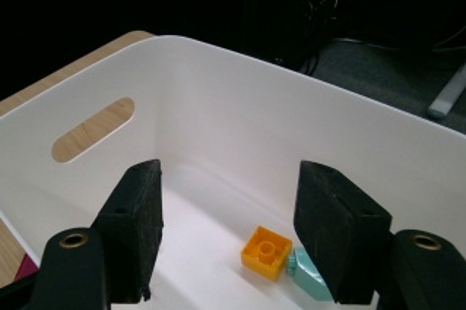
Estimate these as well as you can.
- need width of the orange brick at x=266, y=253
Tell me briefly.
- Measured across, the orange brick at x=266, y=253 comes to 0.036 m.
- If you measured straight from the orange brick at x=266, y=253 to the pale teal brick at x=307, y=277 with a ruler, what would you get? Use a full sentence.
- A straight line from the orange brick at x=266, y=253 to the pale teal brick at x=307, y=277 would be 0.042 m long.
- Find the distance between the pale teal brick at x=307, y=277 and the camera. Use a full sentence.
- The picture puts the pale teal brick at x=307, y=277 at a depth of 0.235 m.
